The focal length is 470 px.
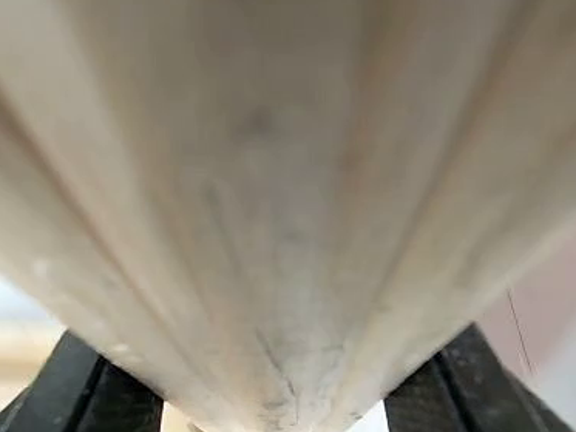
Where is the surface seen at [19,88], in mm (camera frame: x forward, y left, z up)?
(36, 21, 10)

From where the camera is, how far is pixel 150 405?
0.07 m

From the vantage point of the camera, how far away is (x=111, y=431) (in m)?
0.06

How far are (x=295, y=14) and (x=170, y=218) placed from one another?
2.1cm

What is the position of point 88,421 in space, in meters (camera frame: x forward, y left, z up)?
(0.056, 0.026, -0.027)

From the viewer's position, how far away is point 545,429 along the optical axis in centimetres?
5.9

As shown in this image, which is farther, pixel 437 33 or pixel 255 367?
pixel 255 367

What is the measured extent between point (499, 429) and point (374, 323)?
0.80 inches

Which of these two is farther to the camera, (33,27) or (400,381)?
(400,381)

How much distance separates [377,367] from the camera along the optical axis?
0.221 ft

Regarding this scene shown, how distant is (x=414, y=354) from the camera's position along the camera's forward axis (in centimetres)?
6.7

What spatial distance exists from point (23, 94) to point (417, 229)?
0.121ft

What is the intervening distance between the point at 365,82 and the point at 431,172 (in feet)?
0.04

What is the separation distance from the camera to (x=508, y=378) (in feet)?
0.21

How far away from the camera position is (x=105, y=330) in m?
0.06

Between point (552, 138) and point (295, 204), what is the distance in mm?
23

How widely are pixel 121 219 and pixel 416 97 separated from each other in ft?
0.09

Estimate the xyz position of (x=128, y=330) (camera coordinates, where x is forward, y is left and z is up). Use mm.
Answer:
(58, 20, -15)

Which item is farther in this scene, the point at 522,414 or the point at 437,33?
the point at 522,414

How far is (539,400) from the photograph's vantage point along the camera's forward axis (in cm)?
6.2

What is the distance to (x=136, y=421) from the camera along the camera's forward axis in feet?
0.22
